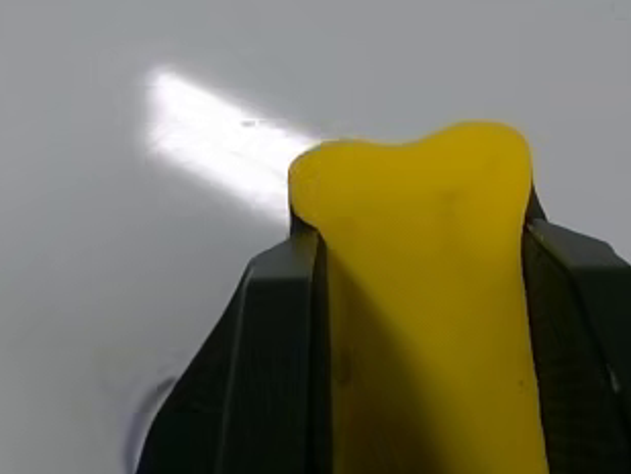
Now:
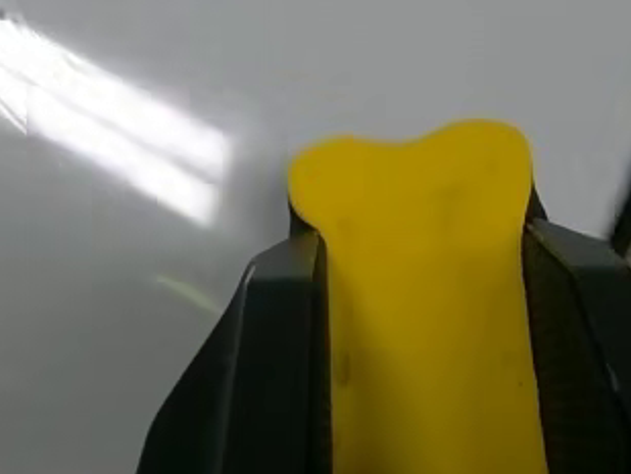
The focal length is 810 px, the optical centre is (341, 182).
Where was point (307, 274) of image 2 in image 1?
on the gripper
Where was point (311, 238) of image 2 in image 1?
on the gripper
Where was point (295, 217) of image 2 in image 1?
on the gripper
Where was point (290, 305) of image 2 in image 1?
on the gripper
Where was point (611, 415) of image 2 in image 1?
on the gripper
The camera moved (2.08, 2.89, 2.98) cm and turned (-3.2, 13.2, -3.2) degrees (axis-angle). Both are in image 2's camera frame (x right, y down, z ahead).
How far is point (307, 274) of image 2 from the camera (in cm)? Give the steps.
Same point in image 1: it moves with the camera, so can't triangulate
Depth by eye ≈ 8.3 cm
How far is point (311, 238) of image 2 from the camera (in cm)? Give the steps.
Same point in image 1: it moves with the camera, so can't triangulate
Depth by eye ≈ 9.9 cm
